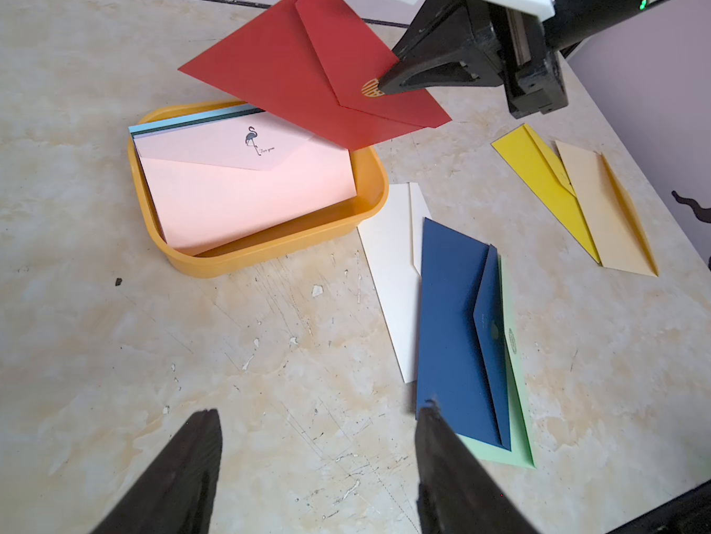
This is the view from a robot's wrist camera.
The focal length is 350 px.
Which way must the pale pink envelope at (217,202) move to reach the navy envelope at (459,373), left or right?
Right.
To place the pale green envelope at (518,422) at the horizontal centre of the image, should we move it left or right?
Left.
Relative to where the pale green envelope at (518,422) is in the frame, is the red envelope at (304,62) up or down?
Up.
